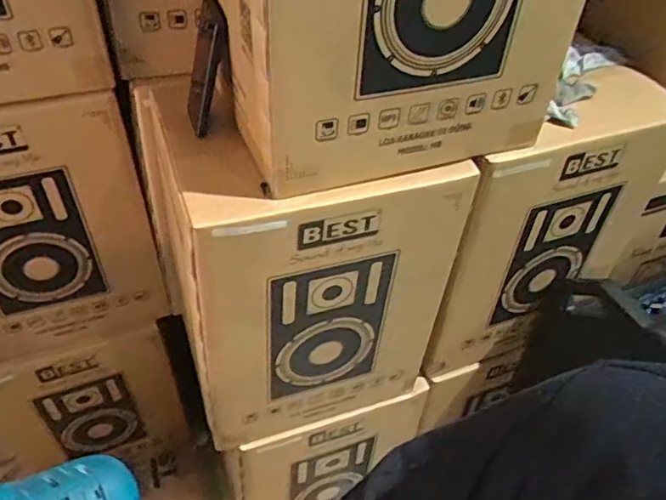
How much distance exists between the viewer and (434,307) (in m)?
1.016

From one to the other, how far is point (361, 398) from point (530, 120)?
59.2 centimetres

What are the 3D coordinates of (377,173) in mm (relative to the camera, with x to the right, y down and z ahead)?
(56, -96, 740)

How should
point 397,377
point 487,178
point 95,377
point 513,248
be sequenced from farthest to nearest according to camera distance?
point 95,377 > point 397,377 > point 513,248 > point 487,178

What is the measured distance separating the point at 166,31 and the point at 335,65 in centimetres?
36.3

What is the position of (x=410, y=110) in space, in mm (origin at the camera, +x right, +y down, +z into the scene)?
(93, -166, 701)

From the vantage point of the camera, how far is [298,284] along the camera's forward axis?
0.800 m

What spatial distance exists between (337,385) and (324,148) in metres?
0.505

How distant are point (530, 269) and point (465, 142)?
1.231ft

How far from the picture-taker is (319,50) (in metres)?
0.626

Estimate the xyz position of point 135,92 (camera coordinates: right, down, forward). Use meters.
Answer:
(-0.303, -0.242, 0.901)

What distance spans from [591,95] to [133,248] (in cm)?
84.6

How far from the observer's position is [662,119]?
2.888 feet

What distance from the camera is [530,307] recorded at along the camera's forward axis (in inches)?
44.42

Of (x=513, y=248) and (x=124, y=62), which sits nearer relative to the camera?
(x=124, y=62)

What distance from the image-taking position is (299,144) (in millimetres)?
668

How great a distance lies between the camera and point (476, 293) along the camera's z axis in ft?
3.467

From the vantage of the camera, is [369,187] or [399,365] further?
[399,365]

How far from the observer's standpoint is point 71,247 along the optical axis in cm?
105.0

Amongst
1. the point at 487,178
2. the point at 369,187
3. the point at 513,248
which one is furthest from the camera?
the point at 513,248

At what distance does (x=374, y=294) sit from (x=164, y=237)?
440mm

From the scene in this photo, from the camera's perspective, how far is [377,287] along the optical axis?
2.898ft
